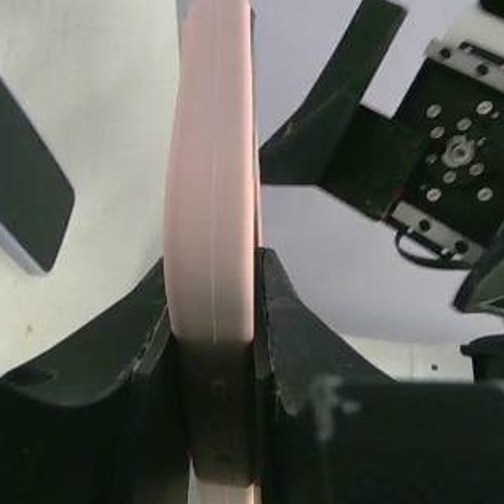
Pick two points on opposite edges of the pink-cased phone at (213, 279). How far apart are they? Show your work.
Actual size: about 1.2 cm
Endpoints: (166, 279), (254, 279)
Size in pixels = 254 - 166 = 88 px
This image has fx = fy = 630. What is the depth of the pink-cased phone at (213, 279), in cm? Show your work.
Depth = focal length * actual size / size in pixels = 630 * 1.2 / 88 = 8.6 cm
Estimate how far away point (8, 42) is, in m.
0.402
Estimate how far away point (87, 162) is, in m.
0.530
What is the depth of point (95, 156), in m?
0.544
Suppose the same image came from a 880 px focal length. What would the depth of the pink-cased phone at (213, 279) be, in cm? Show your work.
Depth = focal length * actual size / size in pixels = 880 * 1.2 / 88 = 12.0 cm
